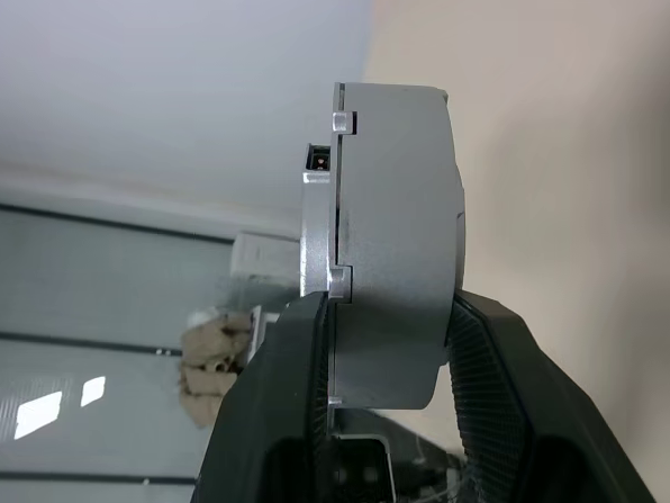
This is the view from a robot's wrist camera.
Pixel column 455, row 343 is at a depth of 9.0 cm.
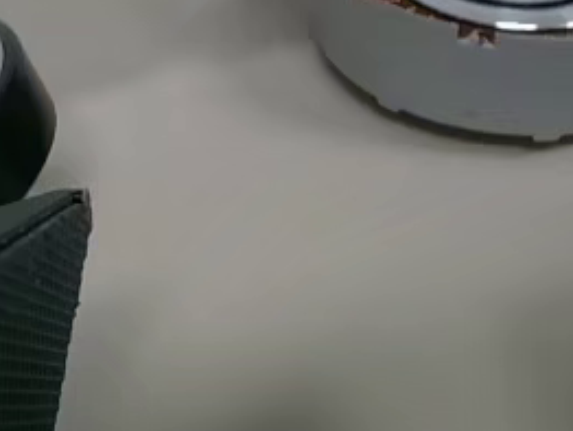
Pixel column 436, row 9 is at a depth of 18.5 cm.
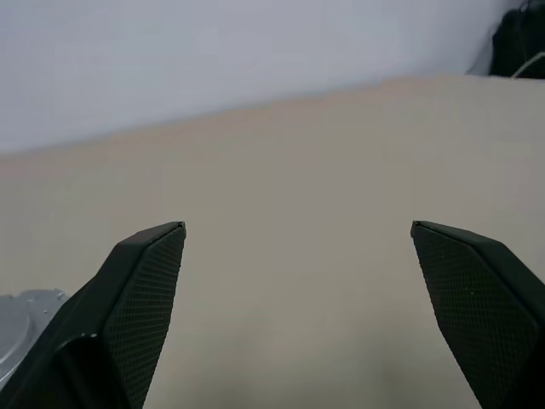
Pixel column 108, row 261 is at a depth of 7.0 cm.
